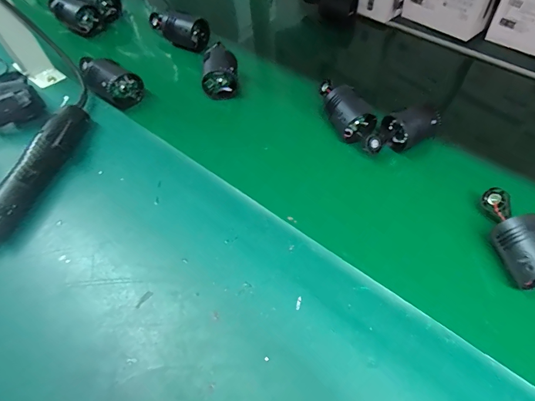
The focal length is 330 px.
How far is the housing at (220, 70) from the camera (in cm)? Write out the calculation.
Endpoints: (219, 41), (219, 99)
Actual size ~ 9.3 cm
Apparent size = 99 - 41 = 58 px
Depth = focal length * actual size / apparent size = 330 * 9.3 / 58 = 52.9 cm
